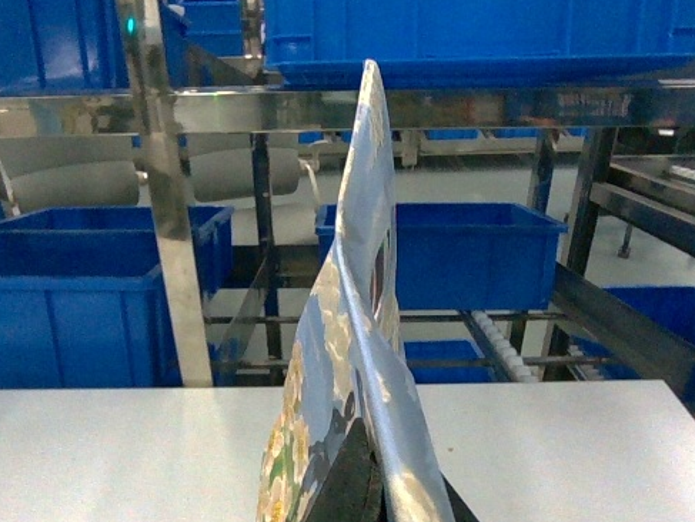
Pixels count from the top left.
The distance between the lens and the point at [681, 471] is 0.577 meters.
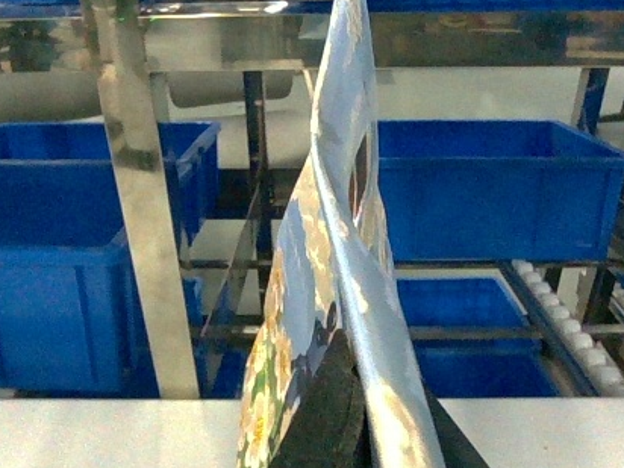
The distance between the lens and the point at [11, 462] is 0.511 meters.
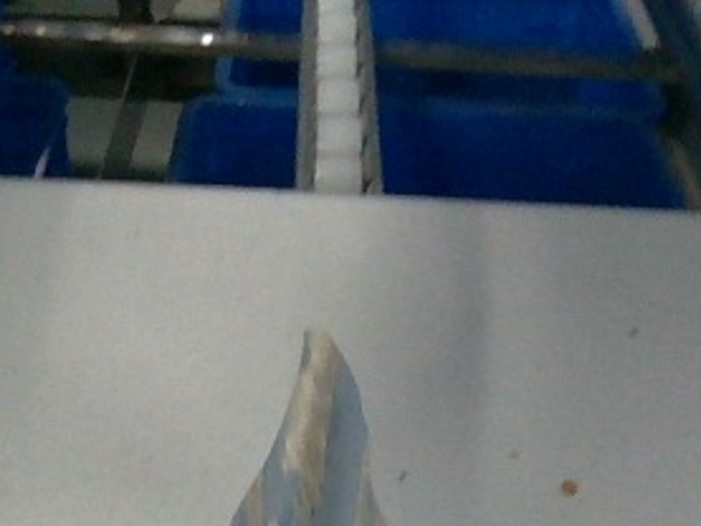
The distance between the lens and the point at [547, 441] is 0.314 meters.
